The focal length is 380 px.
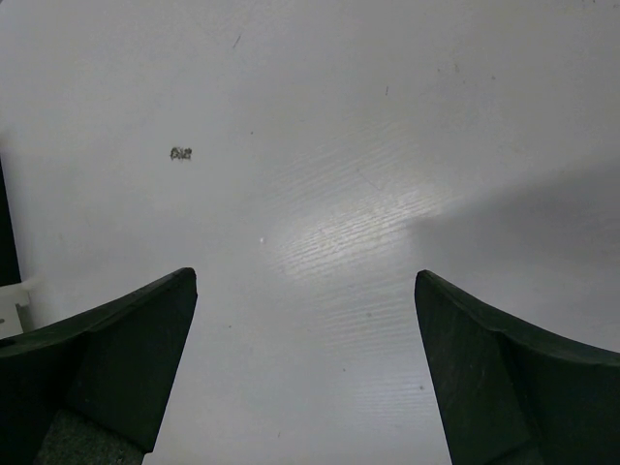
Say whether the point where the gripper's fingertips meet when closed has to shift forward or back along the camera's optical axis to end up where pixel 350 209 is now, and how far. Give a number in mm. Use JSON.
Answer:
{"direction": "forward", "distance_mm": 134}

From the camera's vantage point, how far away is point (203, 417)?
0.382 m

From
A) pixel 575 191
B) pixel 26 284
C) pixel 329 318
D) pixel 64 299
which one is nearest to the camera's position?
pixel 575 191

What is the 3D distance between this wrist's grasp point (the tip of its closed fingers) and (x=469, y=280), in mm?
144

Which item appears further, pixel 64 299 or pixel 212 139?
pixel 64 299

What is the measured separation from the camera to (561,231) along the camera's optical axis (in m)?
0.220

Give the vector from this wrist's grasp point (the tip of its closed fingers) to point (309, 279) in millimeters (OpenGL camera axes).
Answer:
(-1, -21, -156)

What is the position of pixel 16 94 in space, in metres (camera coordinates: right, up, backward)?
(-0.395, 0.177, -0.493)

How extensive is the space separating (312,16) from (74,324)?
27.0 cm

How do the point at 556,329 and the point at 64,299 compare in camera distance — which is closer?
the point at 556,329

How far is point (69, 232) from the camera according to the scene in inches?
18.33

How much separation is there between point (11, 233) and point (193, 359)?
36.4 centimetres

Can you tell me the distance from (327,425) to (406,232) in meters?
0.175

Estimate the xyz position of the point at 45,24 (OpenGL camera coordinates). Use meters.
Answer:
(-0.325, 0.244, -0.447)

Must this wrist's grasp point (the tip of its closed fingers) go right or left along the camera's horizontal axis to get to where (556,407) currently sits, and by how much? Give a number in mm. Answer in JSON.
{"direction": "right", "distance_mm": 44}

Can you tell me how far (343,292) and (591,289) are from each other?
6.22 inches

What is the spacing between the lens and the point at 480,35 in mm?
231

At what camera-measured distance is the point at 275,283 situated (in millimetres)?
322

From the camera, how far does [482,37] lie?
23.0cm

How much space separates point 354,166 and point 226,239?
0.456ft

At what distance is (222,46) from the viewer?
32.5 centimetres

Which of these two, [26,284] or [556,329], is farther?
[26,284]

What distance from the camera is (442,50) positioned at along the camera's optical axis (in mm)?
241

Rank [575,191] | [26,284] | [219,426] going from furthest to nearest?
[26,284]
[219,426]
[575,191]

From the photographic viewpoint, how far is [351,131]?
0.906 feet

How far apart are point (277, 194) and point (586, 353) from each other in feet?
0.858

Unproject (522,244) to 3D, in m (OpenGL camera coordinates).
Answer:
(0.125, -0.009, -0.231)
